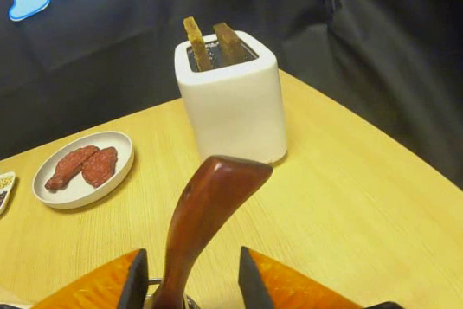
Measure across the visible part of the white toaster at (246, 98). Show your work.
Actual size ≈ 11.6 cm
Opposite edges: (185, 107), (282, 93)
Size in the image = √((282 − 185)² + (107 − 93)²) = 98 px
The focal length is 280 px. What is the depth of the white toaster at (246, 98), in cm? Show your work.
Depth = focal length × actual size ÷ size in the image = 280 × 11.6 ÷ 98 = 33.1 cm
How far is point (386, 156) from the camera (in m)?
0.318
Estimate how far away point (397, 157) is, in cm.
30.9
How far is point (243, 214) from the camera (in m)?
0.316
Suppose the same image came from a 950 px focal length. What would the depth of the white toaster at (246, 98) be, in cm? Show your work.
Depth = focal length × actual size ÷ size in the image = 950 × 11.6 ÷ 98 = 112.4 cm
